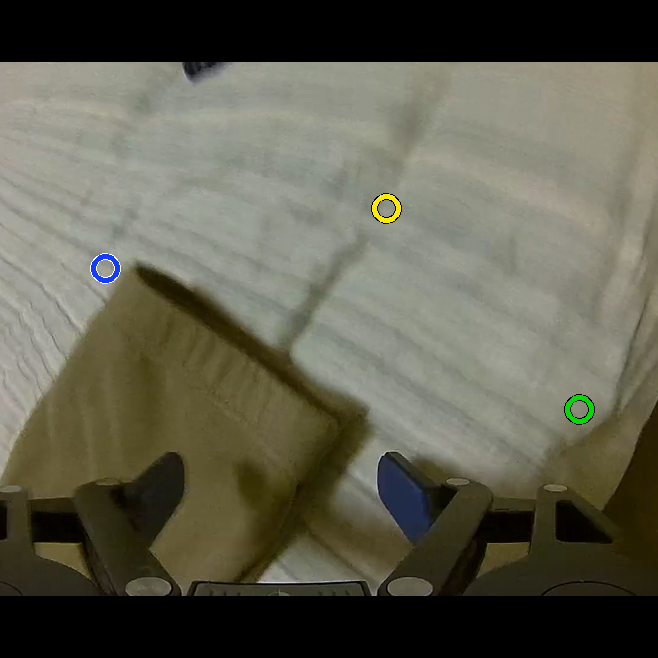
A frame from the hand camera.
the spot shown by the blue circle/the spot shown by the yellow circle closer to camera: the spot shown by the yellow circle
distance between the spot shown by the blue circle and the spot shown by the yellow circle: 199 millimeters
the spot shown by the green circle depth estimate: 166 millimeters
